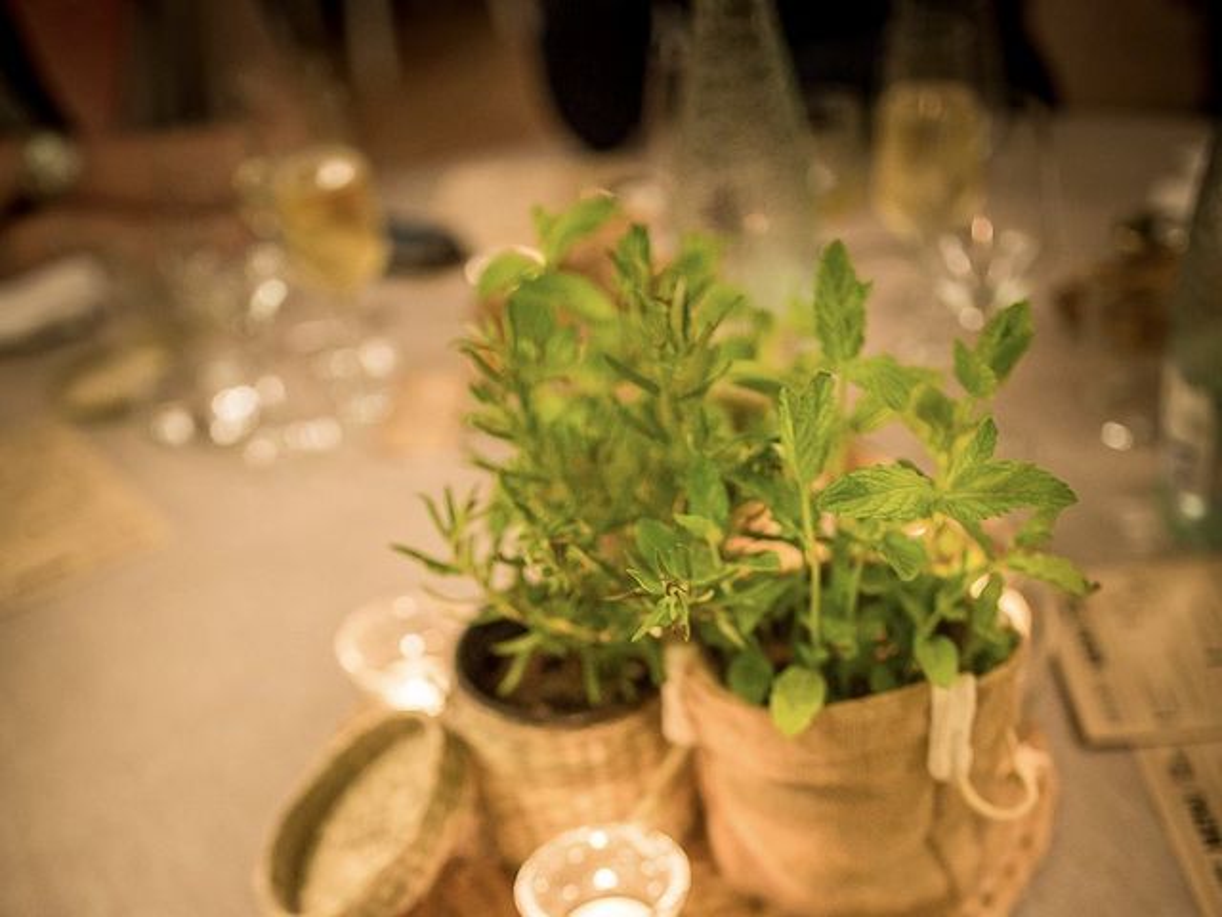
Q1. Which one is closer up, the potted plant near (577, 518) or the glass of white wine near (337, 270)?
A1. the potted plant

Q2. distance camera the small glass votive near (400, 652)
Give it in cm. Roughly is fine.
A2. around 84 cm

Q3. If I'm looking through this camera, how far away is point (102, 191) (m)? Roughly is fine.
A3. around 1.42 m

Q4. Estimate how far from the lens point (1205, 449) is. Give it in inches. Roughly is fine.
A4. around 33 in

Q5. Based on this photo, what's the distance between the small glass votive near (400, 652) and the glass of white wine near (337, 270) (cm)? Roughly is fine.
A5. around 33 cm

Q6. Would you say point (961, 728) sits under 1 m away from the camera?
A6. yep

